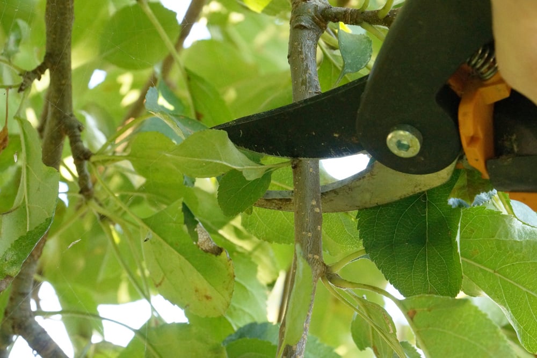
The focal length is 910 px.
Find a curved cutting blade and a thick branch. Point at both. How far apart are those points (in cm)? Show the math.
Curved cutting blade: pixel (363, 190), depth ~ 34.8 cm
Thick branch: pixel (357, 16), depth ~ 37.5 cm
Offset in the image plane ~ 7.2 cm
Depth offset = 37.5 - 34.8 = 2.7 cm
Straight-line distance = sqrt(offset in the image plane**2 + depth offset**2) = sqrt(7.2**2 + 2.7**2) = 7.7 cm
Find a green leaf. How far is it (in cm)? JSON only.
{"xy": [416, 242], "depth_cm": 36.0}
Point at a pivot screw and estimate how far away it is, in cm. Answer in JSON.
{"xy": [404, 141], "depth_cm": 30.8}
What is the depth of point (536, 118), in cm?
30.3
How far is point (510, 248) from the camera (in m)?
0.374
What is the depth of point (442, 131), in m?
0.305
